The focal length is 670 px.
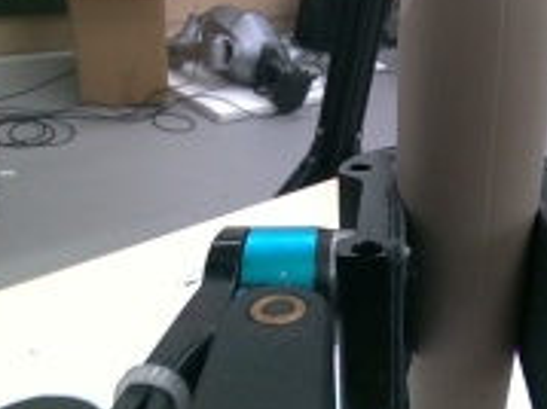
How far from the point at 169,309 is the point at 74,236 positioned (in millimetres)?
1267

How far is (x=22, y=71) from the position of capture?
8.444 ft

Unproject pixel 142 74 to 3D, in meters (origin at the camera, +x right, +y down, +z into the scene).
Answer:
(-0.439, -0.449, 2.372)

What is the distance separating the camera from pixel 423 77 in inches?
3.17

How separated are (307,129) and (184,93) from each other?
18.35 inches

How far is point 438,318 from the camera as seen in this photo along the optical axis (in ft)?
0.30

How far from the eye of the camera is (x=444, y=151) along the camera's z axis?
0.08 metres

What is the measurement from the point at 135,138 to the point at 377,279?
2.21 meters

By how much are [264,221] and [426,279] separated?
1.806ft

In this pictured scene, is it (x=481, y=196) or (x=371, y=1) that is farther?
(x=371, y=1)

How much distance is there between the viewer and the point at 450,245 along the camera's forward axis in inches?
3.38

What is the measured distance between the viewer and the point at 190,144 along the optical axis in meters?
2.23

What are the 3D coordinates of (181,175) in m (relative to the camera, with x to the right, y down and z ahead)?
(-0.262, -0.088, 2.050)

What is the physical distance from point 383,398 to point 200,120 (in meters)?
2.35

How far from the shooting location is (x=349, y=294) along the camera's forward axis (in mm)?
79

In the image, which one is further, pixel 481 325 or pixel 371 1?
pixel 371 1

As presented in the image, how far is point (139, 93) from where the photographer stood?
2412 millimetres

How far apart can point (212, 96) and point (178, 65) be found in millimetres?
247

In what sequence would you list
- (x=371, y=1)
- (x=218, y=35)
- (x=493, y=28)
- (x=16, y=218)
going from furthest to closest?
1. (x=218, y=35)
2. (x=16, y=218)
3. (x=371, y=1)
4. (x=493, y=28)

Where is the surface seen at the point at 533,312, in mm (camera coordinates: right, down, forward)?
(35, 15, 87)

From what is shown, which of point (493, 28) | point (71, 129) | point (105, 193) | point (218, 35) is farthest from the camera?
point (218, 35)

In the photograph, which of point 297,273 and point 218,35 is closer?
point 297,273

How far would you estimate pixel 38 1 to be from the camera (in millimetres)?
2609
